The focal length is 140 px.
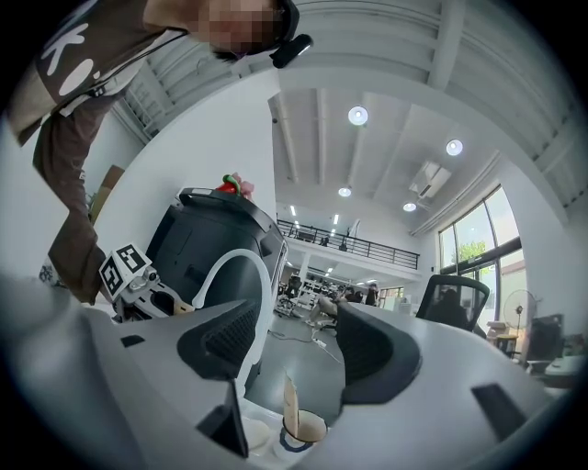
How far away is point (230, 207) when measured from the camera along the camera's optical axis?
51.2 centimetres

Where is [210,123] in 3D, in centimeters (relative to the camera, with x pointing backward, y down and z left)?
(-58.9, -61.6, 47.2)

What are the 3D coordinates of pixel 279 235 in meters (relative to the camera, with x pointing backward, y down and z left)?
(-0.703, 0.014, 0.076)

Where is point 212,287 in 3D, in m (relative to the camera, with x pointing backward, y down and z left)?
(-0.394, 0.178, 0.265)

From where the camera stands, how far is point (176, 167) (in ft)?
1.672

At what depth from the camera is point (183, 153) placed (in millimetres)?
515

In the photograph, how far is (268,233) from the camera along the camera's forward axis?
59.8 cm

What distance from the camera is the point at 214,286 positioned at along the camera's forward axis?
0.397 m

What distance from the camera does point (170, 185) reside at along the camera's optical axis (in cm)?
51.0

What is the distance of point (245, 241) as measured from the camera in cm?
50.6

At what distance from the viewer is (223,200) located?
1.618 feet

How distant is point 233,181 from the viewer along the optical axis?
546 millimetres
